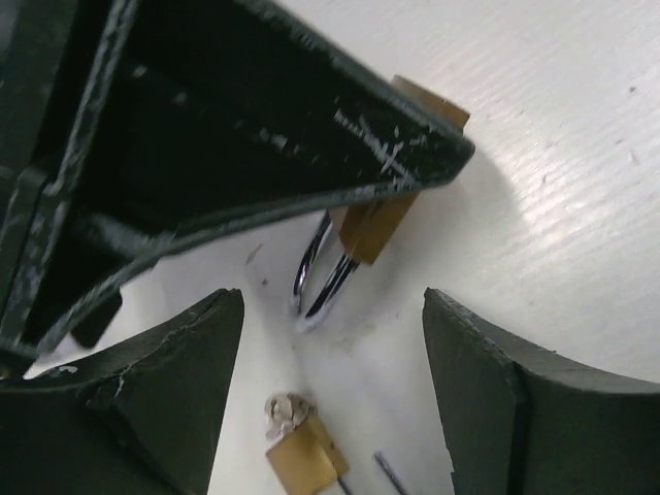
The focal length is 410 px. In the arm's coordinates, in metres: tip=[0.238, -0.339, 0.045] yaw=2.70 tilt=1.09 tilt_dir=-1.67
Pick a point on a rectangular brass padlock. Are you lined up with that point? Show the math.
Rectangular brass padlock: at (307, 463)
Spot straight below the gripper: (363, 300)
Gap right in the picture ≈ -0.019 m
Gap up in the picture ≈ -0.067 m
Picture right, in the arm's axes = (cos(yaw), sin(yaw)) = (cos(2.70), sin(2.70)) = (-0.904, 0.427)
Picture up, in the arm's axes = (-sin(yaw), cos(yaw)) = (-0.427, -0.904)
Move = gap right × picture right + gap up × picture up = -0.019 × (-0.904, 0.427) + (-0.067) × (-0.427, -0.904) = (0.046, 0.052) m
Goal = tip + move = (0.238, -0.339) + (0.046, 0.052) = (0.284, -0.287) m
Length of the move = √(0.046² + 0.052²) = 0.069 m
Lined up (within 0.02 m)? 0.069 ≥ 0.02, so no
